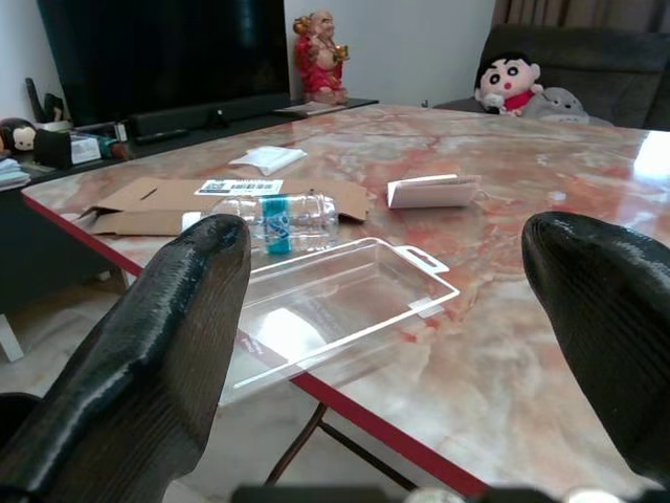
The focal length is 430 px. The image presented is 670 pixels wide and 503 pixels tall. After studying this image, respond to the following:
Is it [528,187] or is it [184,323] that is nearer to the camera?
[184,323]

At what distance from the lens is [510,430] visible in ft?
0.704

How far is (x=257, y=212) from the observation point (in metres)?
0.368

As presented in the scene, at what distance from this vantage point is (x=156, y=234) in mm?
420

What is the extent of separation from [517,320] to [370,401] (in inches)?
5.03

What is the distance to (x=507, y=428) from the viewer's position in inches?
8.47

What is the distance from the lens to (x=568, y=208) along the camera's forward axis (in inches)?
18.39

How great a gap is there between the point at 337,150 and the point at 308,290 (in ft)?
1.390

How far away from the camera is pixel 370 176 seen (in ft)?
1.884

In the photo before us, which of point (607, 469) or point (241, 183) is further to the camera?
point (241, 183)

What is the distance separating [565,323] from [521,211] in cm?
41.4

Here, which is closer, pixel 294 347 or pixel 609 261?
pixel 609 261

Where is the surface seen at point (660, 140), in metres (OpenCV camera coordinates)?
(0.567, -0.180, 0.726)

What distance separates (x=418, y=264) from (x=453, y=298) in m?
0.041

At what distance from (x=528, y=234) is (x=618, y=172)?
60.0 centimetres

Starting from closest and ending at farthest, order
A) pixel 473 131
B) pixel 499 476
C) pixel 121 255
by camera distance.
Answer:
1. pixel 499 476
2. pixel 121 255
3. pixel 473 131

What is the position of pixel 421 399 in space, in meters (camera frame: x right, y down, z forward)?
(0.050, 0.085, 0.233)

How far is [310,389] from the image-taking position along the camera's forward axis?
0.253m

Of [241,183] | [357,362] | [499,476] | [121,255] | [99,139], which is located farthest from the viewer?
[99,139]

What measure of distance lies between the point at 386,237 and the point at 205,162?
38.1cm

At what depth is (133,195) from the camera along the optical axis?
19.38 inches

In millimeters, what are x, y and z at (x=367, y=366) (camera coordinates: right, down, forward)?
(22, 73, 257)

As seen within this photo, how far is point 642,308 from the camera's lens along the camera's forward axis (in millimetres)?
63
